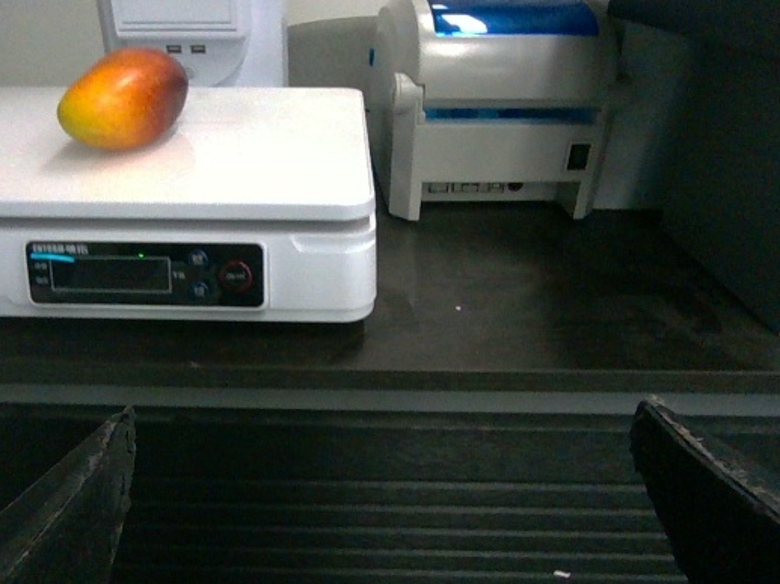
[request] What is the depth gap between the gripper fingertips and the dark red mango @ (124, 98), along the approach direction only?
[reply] 29.9 centimetres
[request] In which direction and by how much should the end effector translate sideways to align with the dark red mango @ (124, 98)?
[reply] 13.3 centimetres to the left
